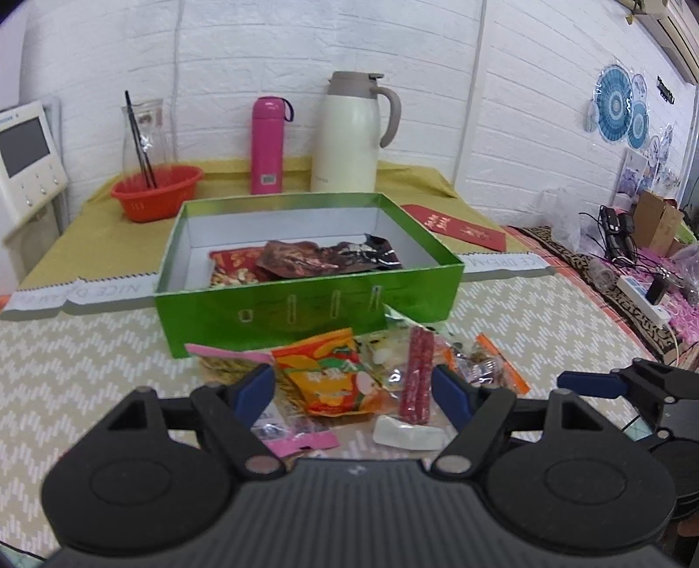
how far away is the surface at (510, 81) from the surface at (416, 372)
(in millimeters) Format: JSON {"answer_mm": 832}
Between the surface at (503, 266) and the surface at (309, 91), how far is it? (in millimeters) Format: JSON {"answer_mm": 508}
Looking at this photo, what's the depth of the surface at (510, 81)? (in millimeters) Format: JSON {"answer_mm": 664}
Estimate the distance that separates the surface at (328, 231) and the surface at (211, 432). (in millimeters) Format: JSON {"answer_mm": 415}
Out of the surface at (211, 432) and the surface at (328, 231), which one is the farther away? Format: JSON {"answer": "surface at (328, 231)"}
